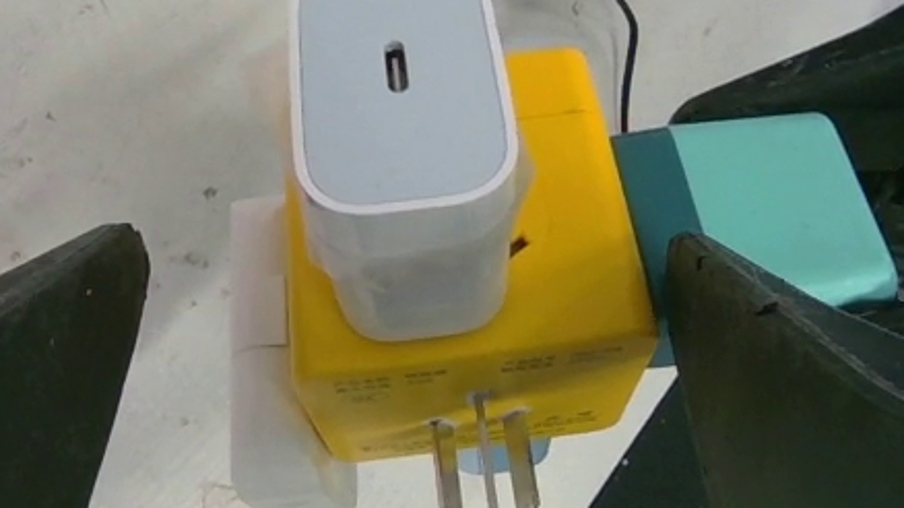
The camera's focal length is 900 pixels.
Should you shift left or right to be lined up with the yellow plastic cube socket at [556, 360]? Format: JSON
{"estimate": "right"}
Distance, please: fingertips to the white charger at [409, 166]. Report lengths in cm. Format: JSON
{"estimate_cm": 4.5}
